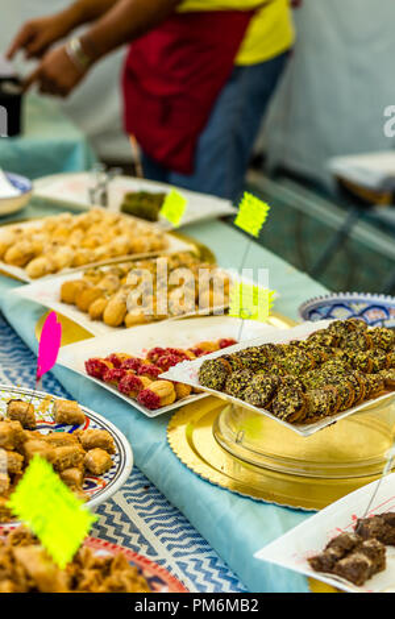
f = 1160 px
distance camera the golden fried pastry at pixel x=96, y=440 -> 46.4 inches
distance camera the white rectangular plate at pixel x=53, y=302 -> 61.8 inches
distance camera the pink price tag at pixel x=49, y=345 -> 46.8 inches
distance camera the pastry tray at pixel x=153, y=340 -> 57.8 inches
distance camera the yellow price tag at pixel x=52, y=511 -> 39.5 inches
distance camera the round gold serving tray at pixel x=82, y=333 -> 59.8 inches
